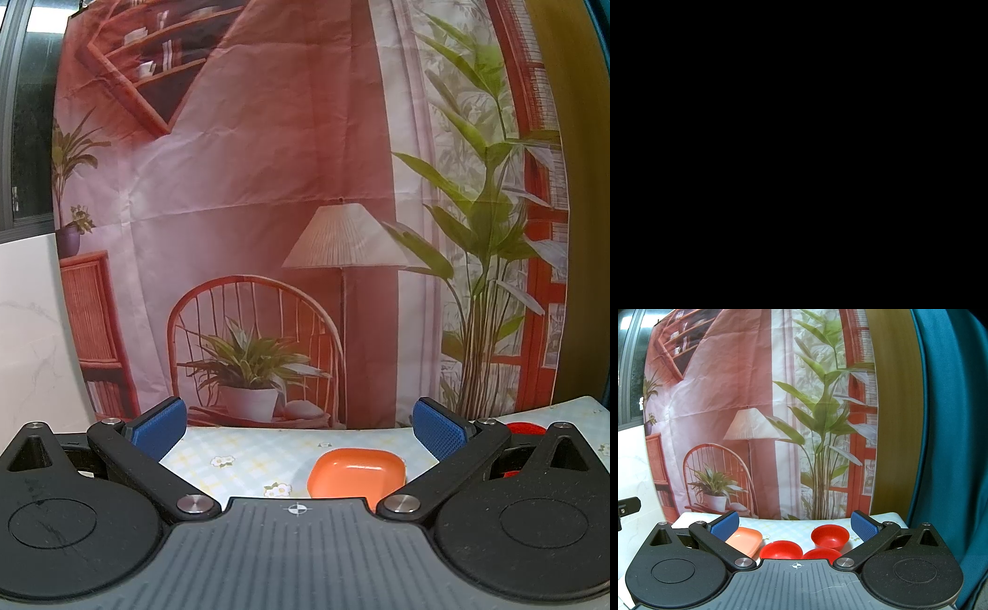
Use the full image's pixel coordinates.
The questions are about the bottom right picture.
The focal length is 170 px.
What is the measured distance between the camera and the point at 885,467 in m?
0.638

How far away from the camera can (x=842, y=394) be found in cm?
56.9

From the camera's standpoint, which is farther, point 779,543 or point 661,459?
point 661,459

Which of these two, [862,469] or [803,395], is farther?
[862,469]

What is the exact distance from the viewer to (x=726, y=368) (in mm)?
592

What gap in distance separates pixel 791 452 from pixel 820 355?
396mm

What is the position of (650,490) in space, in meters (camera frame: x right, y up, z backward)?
(-1.040, -0.141, -0.916)

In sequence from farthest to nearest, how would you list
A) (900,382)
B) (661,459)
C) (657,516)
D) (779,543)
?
(657,516) > (661,459) > (900,382) > (779,543)

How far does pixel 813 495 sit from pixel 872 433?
344 mm

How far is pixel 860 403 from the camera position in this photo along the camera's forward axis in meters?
0.568

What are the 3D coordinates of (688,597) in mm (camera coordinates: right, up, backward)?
(-31, -38, -33)

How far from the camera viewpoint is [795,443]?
0.654 m

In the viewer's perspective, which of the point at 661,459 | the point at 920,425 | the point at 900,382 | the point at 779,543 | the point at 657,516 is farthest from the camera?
the point at 657,516

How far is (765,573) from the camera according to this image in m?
0.052

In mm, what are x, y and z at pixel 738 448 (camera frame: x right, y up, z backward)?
(-234, 90, -693)

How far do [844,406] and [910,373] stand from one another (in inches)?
14.05

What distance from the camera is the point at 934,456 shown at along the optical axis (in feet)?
1.513

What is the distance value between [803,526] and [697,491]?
0.573 metres

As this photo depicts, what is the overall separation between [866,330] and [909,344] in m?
0.217

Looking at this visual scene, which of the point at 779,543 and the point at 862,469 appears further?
the point at 862,469

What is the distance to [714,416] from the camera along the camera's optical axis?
66.4cm

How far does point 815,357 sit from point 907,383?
39.5 centimetres

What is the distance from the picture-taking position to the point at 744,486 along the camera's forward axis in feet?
2.446
